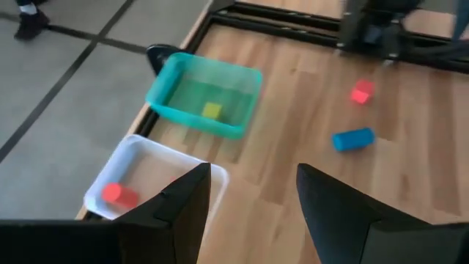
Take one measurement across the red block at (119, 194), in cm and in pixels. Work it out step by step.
Real span: about 3.2 cm
Endpoints: (115, 206), (123, 187)
Apparent span = sqrt((123 - 115)^2 + (206 - 187)^2) = 21 px
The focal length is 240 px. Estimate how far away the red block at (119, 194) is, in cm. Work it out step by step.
Depth = focal length * real span / apparent span = 240 * 3.2 / 21 = 36.6 cm
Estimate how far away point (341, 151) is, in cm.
41.9
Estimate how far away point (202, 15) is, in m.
0.584
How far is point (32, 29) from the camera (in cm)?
185.7
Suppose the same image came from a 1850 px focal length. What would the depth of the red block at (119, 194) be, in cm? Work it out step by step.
Depth = focal length * real span / apparent span = 1850 * 3.2 / 21 = 281.9 cm
